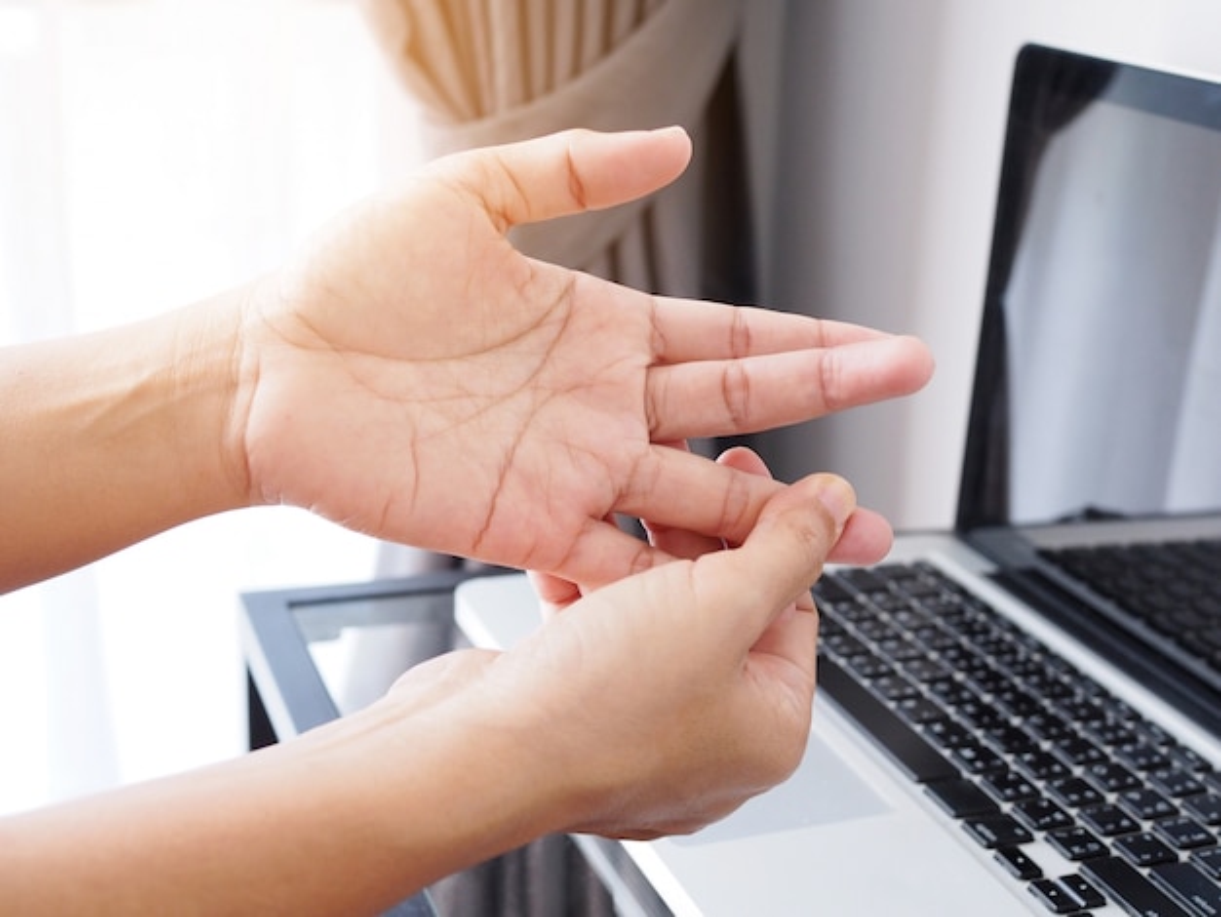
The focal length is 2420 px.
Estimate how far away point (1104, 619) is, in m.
0.871
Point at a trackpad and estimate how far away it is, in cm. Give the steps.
Pixel: (800, 800)
Edges: (673, 841), (861, 779)
Span in the image = √((861 − 673)² + (841 − 779)²) = 198 px
Real span ≈ 6.1 cm
Depth = focal length × real span ÷ span in the image = 2420 × 6.1 ÷ 198 = 74.6 cm
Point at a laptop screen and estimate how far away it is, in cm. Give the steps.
Pixel: (1102, 301)
Edges: (1083, 516), (1118, 67)
Span in the image = √((1118 − 1083)² + (516 − 67)²) = 450 px
Real span ≈ 16.2 cm
Depth = focal length × real span ÷ span in the image = 2420 × 16.2 ÷ 450 = 87.1 cm
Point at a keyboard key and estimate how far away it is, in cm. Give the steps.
Pixel: (884, 726)
Edges: (820, 668), (946, 779)
Span in the image = √((946 − 820)² + (779 − 668)²) = 168 px
Real span ≈ 5.5 cm
Depth = focal length × real span ÷ span in the image = 2420 × 5.5 ÷ 168 = 79.2 cm
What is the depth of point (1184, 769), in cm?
77.0
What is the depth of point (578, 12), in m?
1.089
